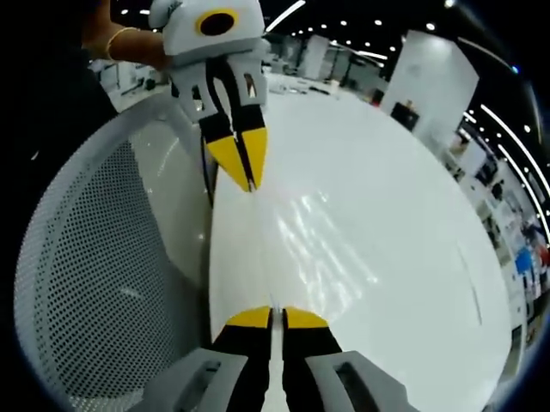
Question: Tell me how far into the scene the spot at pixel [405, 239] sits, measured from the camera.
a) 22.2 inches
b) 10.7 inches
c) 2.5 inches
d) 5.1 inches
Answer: b) 10.7 inches

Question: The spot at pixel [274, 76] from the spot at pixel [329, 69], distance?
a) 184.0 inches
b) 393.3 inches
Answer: a) 184.0 inches

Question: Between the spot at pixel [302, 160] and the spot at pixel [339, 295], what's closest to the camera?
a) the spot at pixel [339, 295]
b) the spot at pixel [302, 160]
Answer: a) the spot at pixel [339, 295]

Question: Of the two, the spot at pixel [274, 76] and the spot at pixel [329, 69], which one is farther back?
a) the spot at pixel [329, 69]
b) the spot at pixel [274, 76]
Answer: a) the spot at pixel [329, 69]

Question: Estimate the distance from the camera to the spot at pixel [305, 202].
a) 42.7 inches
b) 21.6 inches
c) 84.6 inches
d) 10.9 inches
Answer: d) 10.9 inches

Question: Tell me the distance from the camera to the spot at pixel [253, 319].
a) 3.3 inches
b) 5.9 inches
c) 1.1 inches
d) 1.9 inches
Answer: a) 3.3 inches

